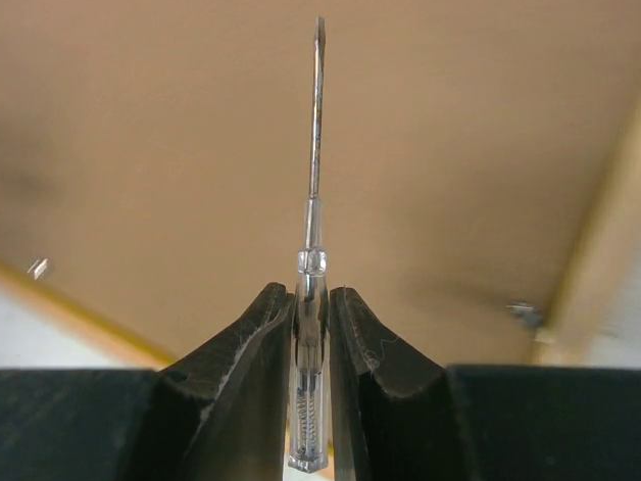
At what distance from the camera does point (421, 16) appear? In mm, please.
Approximately 195 mm.

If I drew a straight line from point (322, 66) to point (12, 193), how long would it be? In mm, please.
Approximately 267 mm.

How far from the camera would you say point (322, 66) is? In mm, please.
Approximately 214 mm.

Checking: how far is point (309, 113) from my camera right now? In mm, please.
Approximately 223 mm.

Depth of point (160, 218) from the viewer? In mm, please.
Approximately 274 mm.

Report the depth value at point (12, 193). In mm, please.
Approximately 333 mm.

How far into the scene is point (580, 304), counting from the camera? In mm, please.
Approximately 196 mm.

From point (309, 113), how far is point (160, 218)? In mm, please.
Approximately 118 mm.

